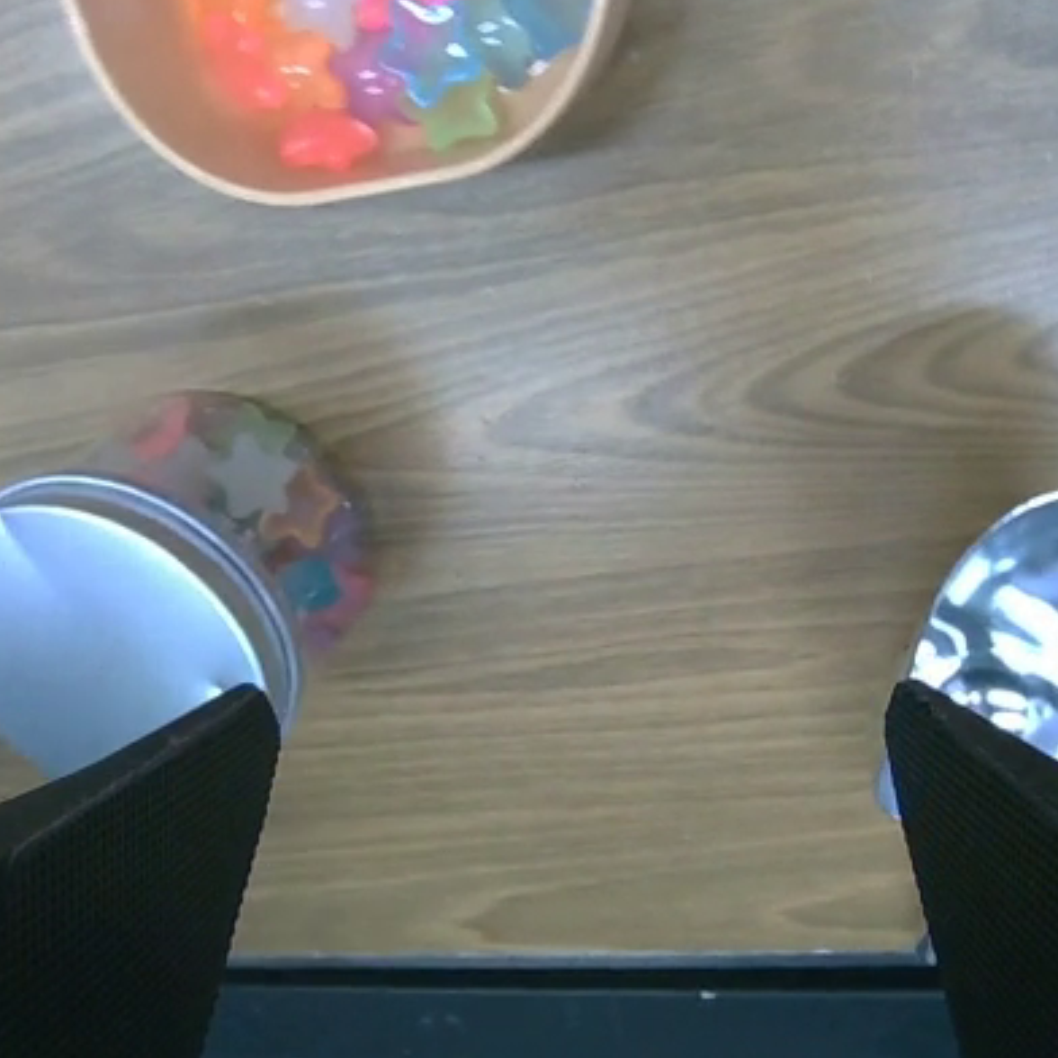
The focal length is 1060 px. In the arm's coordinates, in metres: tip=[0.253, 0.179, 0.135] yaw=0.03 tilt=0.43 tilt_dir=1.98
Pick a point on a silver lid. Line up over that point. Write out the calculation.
Silver lid: pixel (98, 614)
Spot straight below the gripper: (676, 418)
Error right in the image ≈ -0.118 m
Error up in the image ≈ -0.025 m
Image right, in the arm's axes = (cos(yaw), sin(yaw)) = (cos(0.03), sin(0.03)) = (1.000, 0.030)
Image up, in the arm's axes = (-sin(yaw), cos(yaw)) = (-0.030, 1.000)
Move = error right × image right + error up × image up = -0.118 × (1.000, 0.030) + (-0.025) × (-0.030, 1.000) = (-0.117, -0.029) m
New position = tip + move = (0.253, 0.179) + (-0.117, -0.029) = (0.136, 0.150) m
Length of the move = √((-0.117)² + (-0.029)²) = 0.121 m
Lined up before moving (within 0.02 m)? 0.121 ≥ 0.02, so no
